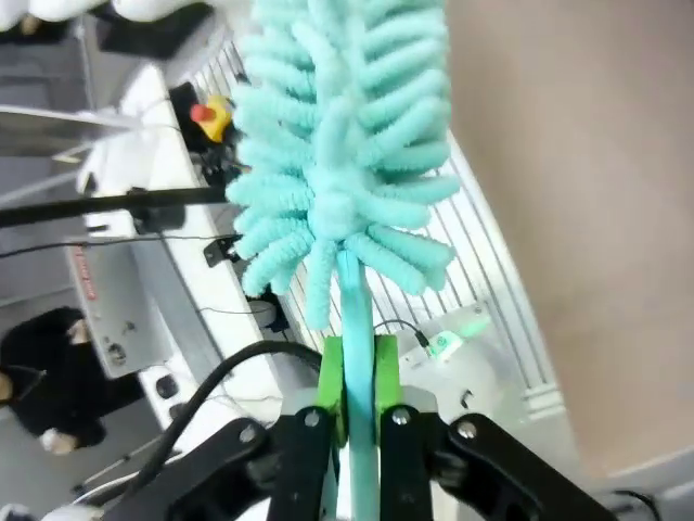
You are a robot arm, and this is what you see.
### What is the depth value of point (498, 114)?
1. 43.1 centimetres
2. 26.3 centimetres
1. 43.1 centimetres

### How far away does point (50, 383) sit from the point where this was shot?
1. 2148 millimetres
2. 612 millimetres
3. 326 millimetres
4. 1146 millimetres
4. 1146 millimetres

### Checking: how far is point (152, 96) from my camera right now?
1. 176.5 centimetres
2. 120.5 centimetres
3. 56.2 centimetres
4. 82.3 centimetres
4. 82.3 centimetres

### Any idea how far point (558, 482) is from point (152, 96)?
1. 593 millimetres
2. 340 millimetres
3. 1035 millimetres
3. 1035 millimetres

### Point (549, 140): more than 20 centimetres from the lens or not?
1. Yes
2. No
1. Yes

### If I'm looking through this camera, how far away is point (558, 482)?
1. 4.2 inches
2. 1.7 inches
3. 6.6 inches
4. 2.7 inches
4. 2.7 inches

